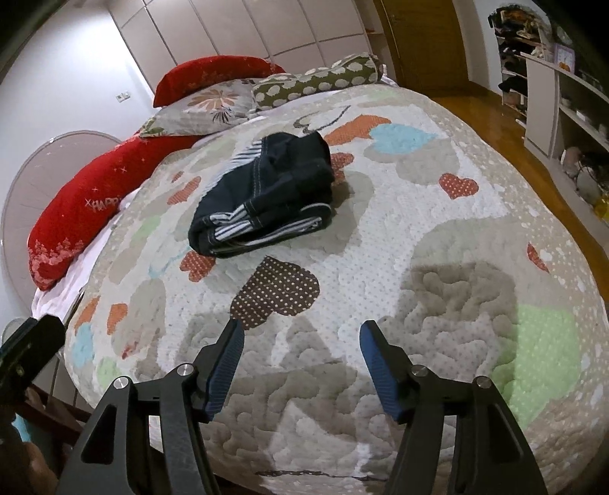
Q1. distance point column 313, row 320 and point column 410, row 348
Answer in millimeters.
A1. 71 millimetres

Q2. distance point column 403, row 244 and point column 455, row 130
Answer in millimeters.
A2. 250 millimetres

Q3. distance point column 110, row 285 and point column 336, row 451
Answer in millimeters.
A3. 432 millimetres

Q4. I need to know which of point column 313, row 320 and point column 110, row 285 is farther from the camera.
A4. Point column 110, row 285

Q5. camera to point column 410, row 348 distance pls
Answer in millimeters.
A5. 129 millimetres

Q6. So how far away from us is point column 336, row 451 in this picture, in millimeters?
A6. 105 millimetres

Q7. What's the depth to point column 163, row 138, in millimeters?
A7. 645 millimetres

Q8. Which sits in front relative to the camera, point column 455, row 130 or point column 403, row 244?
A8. Point column 403, row 244

